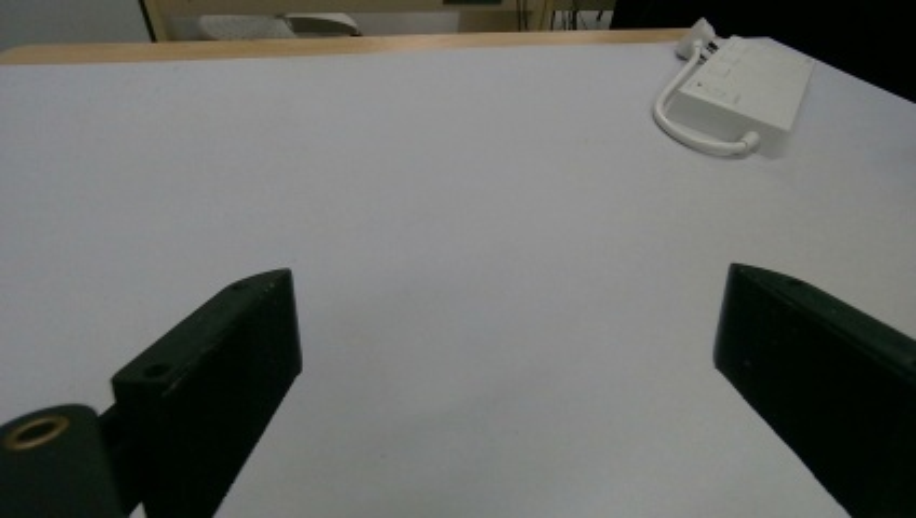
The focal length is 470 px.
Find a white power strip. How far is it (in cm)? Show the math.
Pixel: (739, 96)
Edge pixels: (695, 73), (797, 108)
Span in the image = sqrt((797 - 695)^2 + (108 - 73)^2) = 108 px
Actual span: about 8.3 cm
Depth = focal length * actual span / span in the image = 470 * 8.3 / 108 = 36.1 cm
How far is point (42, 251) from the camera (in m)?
0.203
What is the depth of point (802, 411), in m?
0.075
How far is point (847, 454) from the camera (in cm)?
6.8
